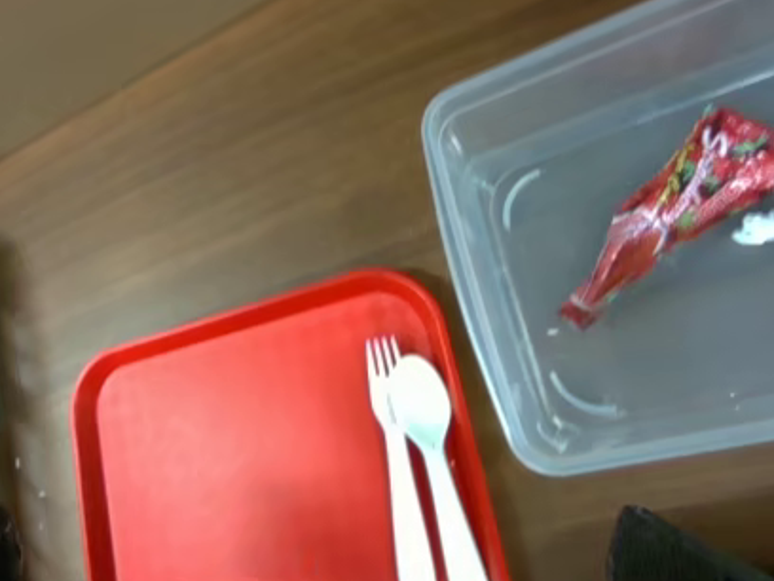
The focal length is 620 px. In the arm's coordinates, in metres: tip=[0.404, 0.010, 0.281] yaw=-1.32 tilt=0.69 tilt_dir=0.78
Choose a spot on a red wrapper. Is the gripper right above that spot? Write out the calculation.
Red wrapper: at (738, 158)
Spot straight below the gripper: (507, 439)
Error right in the image ≈ 0.123 m
Error up in the image ≈ 0.144 m
Image right, in the arm's axes = (cos(yaw), sin(yaw)) = (cos(-1.32), sin(-1.32)) = (0.248, -0.969)
Image up, in the arm's axes = (-sin(yaw), cos(yaw)) = (0.969, 0.248)
Move = error right × image right + error up × image up = 0.123 × (0.248, -0.969) + 0.144 × (0.969, 0.248) = (0.170, -0.083) m
Goal = tip + move = (0.404, 0.010) + (0.170, -0.083) = (0.574, -0.073) m
Length of the move = √(0.170² + (-0.083)²) = 0.189 m
Lined up (within 0.02 m)? 0.189 ≥ 0.02, so no
